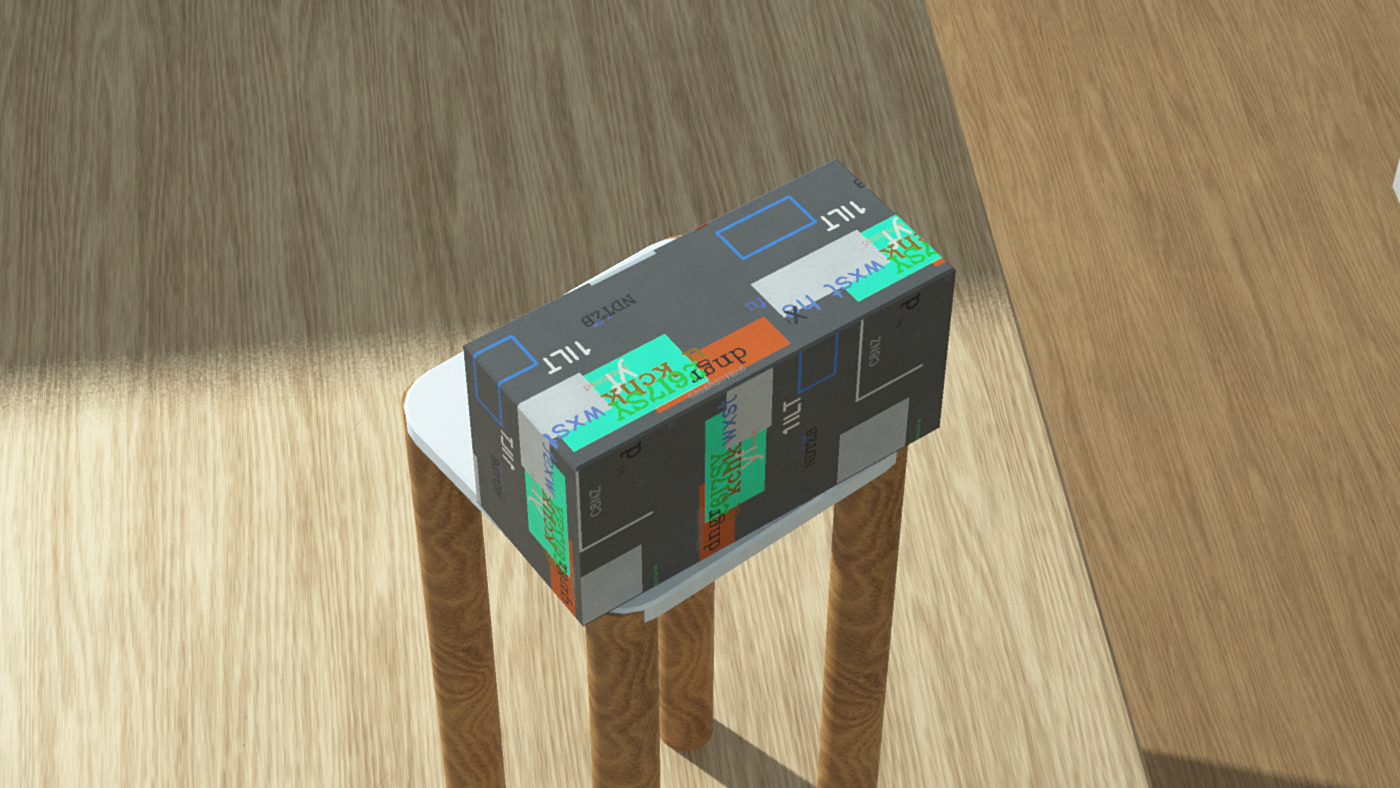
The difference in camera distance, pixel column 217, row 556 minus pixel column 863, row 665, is 22 cm.
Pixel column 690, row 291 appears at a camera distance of 76 cm.
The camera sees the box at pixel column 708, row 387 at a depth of 73 cm.
